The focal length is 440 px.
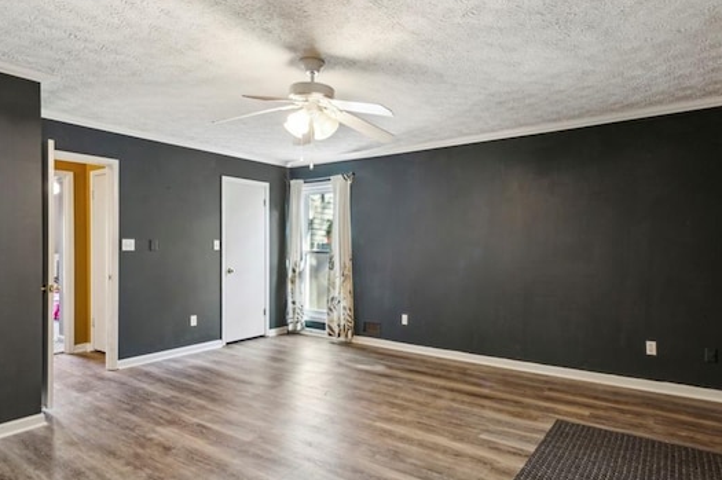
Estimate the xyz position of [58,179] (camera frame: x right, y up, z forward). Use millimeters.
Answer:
(-3745, 742, 5754)

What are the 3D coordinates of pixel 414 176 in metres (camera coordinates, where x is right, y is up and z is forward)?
(0.67, 0.77, 5.31)

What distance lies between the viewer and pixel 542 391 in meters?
3.73

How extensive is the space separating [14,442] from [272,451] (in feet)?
5.69

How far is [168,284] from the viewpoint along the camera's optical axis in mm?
5156

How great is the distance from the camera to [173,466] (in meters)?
2.58

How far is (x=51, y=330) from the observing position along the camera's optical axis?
3.53 m

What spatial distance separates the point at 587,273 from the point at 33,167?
15.3 ft

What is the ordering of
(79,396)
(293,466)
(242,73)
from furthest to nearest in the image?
(79,396) > (242,73) > (293,466)

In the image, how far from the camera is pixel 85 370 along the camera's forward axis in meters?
4.64

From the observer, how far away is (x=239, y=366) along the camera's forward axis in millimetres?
4704

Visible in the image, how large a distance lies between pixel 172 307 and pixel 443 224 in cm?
328

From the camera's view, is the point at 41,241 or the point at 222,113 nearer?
the point at 41,241

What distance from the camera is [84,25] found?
2554 mm

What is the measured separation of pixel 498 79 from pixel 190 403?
3484 millimetres

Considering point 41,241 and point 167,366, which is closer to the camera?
point 41,241

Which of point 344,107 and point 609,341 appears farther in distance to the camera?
point 609,341

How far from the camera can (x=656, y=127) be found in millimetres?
3721

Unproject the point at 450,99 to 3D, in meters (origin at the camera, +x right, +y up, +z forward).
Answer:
(0.75, 1.15, 3.58)

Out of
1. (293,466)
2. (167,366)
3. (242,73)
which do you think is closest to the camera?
(293,466)

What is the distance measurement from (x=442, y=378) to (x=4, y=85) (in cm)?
413

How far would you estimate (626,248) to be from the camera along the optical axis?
384 centimetres

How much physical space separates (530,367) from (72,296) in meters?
5.40
